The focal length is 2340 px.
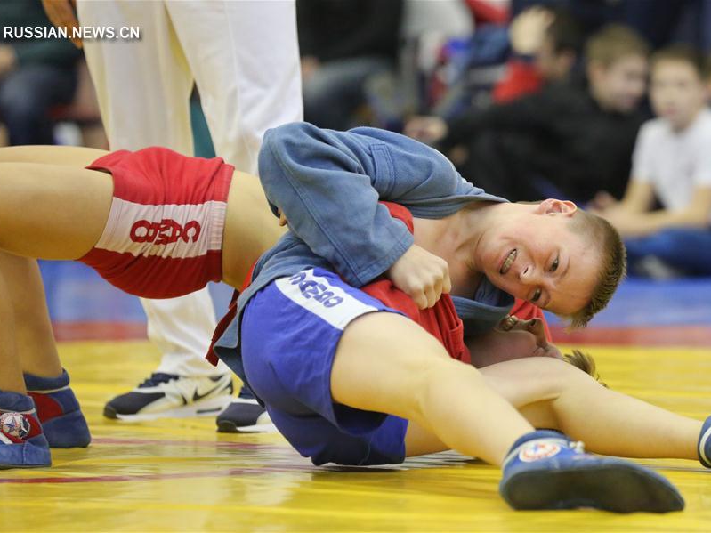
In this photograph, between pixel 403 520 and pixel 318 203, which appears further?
pixel 318 203

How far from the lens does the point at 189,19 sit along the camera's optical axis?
20.4 feet

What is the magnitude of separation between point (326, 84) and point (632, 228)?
2.96 meters

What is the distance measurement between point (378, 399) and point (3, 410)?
917mm

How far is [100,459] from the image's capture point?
4.84m

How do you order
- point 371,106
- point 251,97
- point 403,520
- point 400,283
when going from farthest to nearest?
point 371,106, point 251,97, point 400,283, point 403,520

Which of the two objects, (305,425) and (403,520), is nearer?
(403,520)

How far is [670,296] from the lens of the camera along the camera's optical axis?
1292cm

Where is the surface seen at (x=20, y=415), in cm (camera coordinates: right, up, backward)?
(-66, -30, -462)

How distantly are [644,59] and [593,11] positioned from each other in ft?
5.23

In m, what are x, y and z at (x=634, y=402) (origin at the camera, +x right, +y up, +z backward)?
(0.55, -0.27, -4.62)

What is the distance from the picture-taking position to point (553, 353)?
5126 mm

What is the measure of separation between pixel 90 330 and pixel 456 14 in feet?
31.3

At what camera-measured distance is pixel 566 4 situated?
56.3ft

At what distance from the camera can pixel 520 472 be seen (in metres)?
3.47

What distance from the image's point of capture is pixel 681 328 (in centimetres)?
1004

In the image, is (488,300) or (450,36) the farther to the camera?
(450,36)

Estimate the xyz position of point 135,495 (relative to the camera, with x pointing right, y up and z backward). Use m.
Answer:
(-0.37, -0.39, -3.97)

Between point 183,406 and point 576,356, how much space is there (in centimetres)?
161

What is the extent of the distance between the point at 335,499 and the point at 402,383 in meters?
0.22

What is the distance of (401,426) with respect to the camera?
4675 millimetres

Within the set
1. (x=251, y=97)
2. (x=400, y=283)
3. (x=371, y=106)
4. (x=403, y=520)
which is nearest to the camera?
(x=403, y=520)

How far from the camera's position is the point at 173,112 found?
662cm
